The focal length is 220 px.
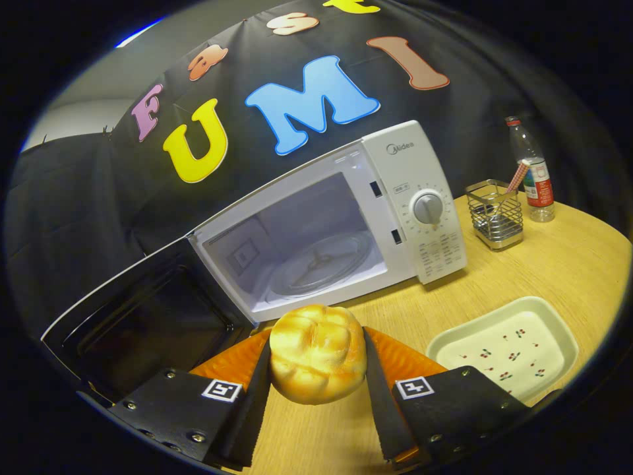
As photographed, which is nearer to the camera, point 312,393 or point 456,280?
point 312,393

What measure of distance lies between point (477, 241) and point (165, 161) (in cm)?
103.7

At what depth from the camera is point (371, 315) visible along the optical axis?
28.0 centimetres

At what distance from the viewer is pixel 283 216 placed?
0.577 m

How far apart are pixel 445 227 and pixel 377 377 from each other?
22.4cm

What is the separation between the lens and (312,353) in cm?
9.9

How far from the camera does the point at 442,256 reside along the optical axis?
25.2cm

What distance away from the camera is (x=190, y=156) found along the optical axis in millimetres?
641

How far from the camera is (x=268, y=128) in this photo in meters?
0.559

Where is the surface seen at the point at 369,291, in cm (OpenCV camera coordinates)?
(8.0, 9.4, 31.1)

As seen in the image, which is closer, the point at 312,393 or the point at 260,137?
the point at 312,393

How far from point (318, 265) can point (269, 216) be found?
230mm

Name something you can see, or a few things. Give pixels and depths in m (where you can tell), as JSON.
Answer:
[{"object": "round golden bread bun", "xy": [318, 353], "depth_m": 0.098}, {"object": "glass turntable", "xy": [324, 264]}, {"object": "wire mesh holder", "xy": [494, 214]}, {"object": "white microwave", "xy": [419, 198], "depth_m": 0.221}, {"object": "clear plastic bottle", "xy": [531, 171]}, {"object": "wooden table", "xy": [564, 264]}]

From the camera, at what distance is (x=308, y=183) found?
0.235 meters

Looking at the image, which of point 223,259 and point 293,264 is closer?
point 223,259

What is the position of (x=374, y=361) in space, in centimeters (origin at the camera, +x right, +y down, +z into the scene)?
(2.9, 7.2, 9.0)

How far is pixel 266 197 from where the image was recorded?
25.9 centimetres

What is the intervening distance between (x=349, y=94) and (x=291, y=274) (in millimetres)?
571
